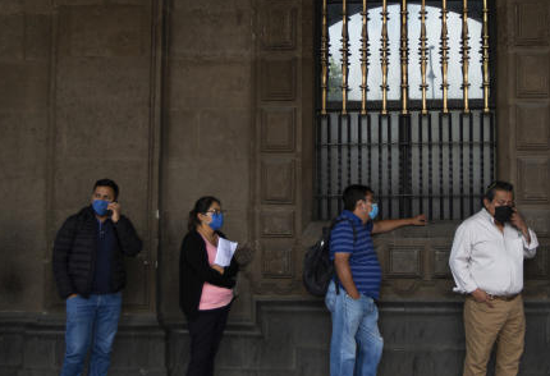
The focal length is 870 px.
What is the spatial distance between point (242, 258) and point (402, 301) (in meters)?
1.46

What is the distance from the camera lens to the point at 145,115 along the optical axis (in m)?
7.73

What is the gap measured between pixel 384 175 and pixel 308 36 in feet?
4.76

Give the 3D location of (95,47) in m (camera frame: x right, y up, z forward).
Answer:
(-1.61, 1.26, 7.79)

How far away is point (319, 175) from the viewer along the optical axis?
8069mm

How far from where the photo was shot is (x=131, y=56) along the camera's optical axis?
774 centimetres

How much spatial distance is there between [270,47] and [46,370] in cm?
336

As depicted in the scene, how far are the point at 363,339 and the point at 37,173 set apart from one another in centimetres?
332

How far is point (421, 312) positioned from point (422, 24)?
2593mm

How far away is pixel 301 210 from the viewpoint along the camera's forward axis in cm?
770

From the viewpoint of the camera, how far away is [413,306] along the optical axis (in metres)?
7.47

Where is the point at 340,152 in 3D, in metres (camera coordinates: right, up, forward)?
(0.61, 0.33, 8.04)

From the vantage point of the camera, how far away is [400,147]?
26.1 ft

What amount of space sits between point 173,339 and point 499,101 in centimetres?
353

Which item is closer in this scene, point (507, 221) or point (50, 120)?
point (507, 221)

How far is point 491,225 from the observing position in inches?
260

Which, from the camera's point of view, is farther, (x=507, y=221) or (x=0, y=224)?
(x=0, y=224)

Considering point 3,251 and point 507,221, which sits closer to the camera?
point 507,221

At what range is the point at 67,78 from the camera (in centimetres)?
783

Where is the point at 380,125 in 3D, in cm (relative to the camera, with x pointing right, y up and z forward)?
(97, 57, 798)

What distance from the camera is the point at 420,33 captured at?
7.91 metres
